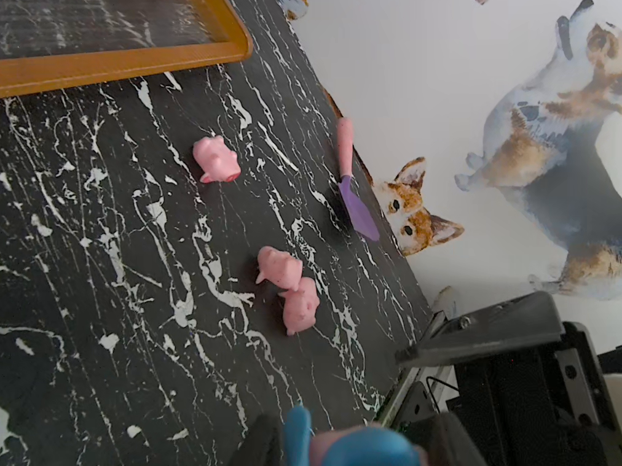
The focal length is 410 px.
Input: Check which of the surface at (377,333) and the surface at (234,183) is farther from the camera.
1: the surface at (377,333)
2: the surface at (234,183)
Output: 1
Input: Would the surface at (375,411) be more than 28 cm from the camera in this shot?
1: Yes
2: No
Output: 1
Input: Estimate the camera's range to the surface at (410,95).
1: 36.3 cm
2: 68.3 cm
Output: 2
